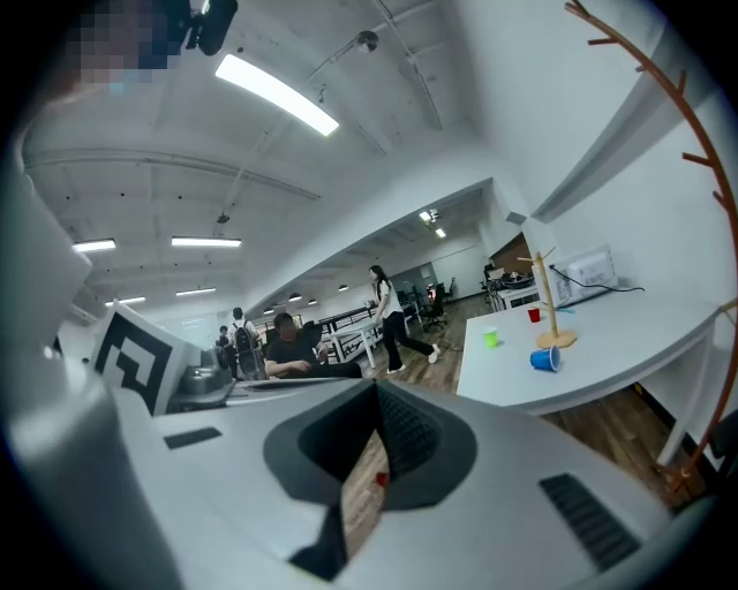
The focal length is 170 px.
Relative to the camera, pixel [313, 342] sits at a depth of 1.84 m.
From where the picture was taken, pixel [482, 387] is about 0.44 m away.
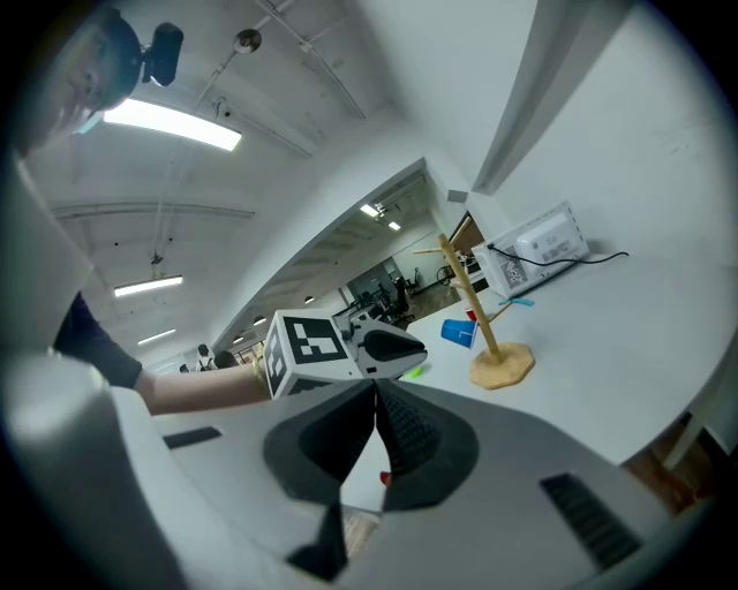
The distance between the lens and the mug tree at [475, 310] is 0.34 m.
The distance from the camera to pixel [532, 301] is 0.50 m.
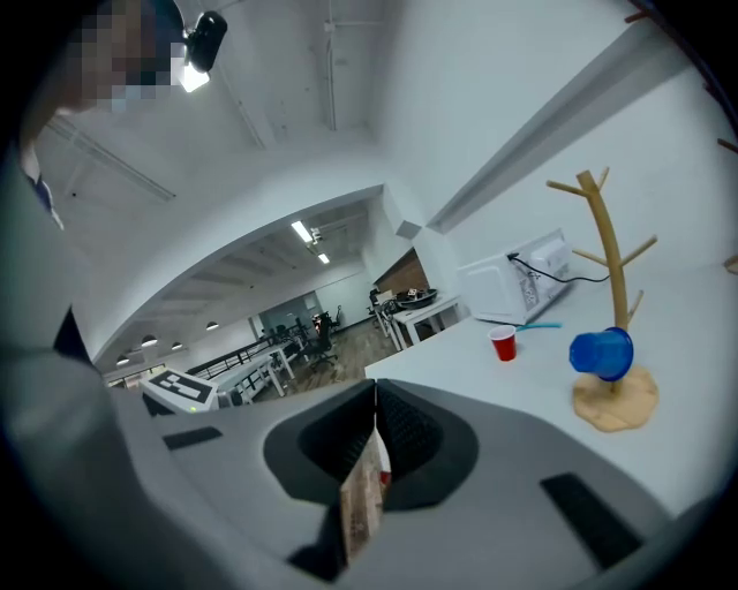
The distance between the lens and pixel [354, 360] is 3.18 m.
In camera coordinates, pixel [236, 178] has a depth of 1.52 m.
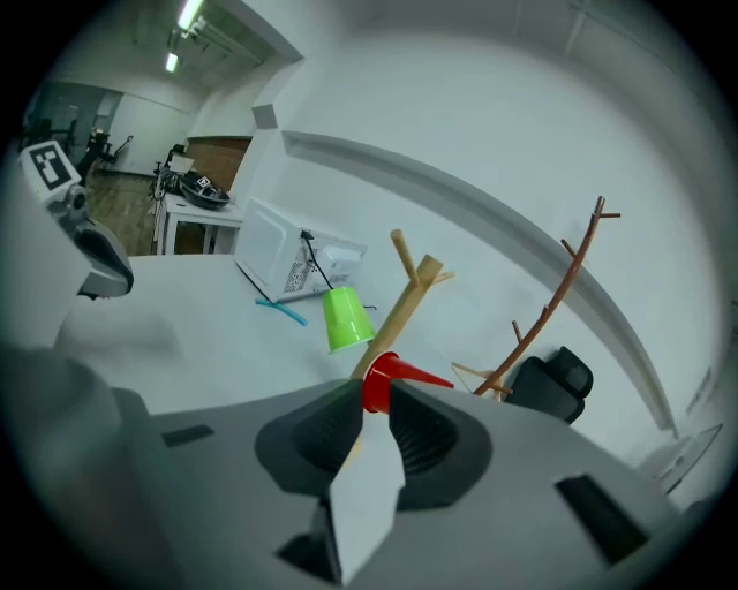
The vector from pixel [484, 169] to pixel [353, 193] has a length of 0.73 m.
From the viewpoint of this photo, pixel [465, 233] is 0.80 m away.
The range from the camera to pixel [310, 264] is 0.53 m.
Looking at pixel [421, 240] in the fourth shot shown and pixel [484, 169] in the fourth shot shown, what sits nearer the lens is pixel [484, 169] in the fourth shot shown.
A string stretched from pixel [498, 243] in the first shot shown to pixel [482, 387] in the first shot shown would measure 4.39 m.
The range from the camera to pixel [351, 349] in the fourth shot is 0.52 m.
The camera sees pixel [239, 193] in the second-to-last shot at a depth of 1.53 m.
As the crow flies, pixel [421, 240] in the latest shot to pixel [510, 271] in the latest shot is 0.48 m.
